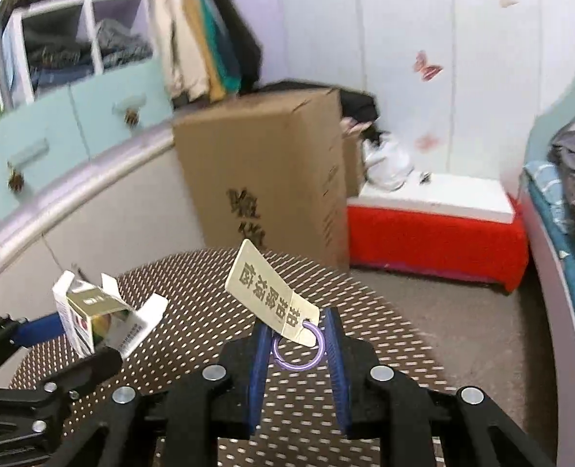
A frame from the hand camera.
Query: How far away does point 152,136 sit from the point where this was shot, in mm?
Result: 934 millimetres, roughly.
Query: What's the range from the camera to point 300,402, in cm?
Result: About 23.5 centimetres from the camera.
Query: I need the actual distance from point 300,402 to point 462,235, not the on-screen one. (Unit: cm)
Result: Around 103.0 centimetres, point to point.
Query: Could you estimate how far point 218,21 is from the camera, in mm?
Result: Roughly 910 millimetres from the viewpoint.
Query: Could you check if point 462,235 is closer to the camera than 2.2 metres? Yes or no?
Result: yes
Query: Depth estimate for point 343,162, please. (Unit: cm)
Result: The depth is 110.1 centimetres.
